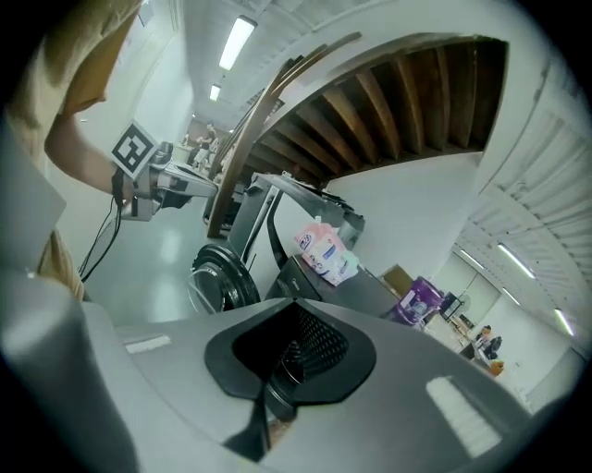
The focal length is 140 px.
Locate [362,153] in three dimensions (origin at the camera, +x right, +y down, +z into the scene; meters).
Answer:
(0.800, -0.946, 1.467)

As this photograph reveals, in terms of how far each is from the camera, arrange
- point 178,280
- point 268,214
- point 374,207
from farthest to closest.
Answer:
point 374,207 > point 178,280 > point 268,214

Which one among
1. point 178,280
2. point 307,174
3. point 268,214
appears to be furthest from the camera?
point 307,174

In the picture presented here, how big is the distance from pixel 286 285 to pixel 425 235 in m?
1.579

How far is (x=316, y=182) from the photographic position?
2.206 metres

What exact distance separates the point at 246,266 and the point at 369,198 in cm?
159.9

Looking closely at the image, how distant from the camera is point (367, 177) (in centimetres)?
164.1

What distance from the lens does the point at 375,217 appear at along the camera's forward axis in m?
1.560

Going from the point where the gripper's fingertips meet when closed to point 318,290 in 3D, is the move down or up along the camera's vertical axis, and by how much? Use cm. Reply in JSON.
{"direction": "down", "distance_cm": 12.5}

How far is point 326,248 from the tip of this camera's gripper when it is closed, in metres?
0.388

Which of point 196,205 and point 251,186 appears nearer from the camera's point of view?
point 251,186

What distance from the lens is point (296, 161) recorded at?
1.707 metres

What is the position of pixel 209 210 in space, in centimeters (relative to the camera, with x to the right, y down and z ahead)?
(-119.6, -30.3, 174.7)

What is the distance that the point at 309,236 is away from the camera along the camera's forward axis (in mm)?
501

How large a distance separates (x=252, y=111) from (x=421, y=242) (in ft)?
7.519

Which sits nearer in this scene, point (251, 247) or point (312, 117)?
point (251, 247)

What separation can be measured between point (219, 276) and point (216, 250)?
118mm

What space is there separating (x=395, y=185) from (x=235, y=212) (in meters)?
2.148

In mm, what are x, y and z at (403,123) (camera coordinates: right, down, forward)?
(981, -991, 884)

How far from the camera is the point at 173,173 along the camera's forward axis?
0.569 ft

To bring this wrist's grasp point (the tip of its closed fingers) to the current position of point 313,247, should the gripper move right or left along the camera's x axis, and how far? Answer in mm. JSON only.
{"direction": "right", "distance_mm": 67}

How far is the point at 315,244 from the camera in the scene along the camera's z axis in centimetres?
48.6

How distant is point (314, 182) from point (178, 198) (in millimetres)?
2185

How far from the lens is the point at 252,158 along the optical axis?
174.0cm

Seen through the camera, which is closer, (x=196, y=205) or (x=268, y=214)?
(x=268, y=214)

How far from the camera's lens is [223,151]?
2246 millimetres

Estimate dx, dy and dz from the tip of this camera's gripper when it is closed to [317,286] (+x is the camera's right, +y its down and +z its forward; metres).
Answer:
(0.076, 0.120, 0.313)
